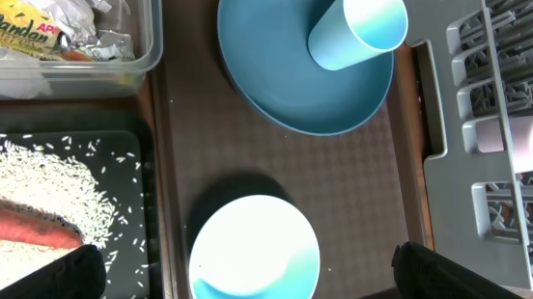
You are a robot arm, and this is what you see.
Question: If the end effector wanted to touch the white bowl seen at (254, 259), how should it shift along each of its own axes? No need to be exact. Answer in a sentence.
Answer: The gripper should go 0.01 metres right, 0.16 metres down and 0.16 metres forward.

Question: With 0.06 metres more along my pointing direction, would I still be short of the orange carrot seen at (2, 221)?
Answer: Yes

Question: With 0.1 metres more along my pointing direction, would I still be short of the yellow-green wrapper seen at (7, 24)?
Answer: Yes

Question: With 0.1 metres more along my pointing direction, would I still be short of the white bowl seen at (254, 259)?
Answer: Yes

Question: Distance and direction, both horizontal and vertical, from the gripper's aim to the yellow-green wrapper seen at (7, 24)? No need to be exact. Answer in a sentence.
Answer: To face the yellow-green wrapper seen at (7, 24) head-on, the hand should translate 0.19 metres left and 0.05 metres up.

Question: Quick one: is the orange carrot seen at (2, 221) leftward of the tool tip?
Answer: Yes

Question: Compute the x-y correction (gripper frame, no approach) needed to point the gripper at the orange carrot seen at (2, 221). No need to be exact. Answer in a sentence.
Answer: It's 0.18 metres left and 0.08 metres down in the gripper's frame.

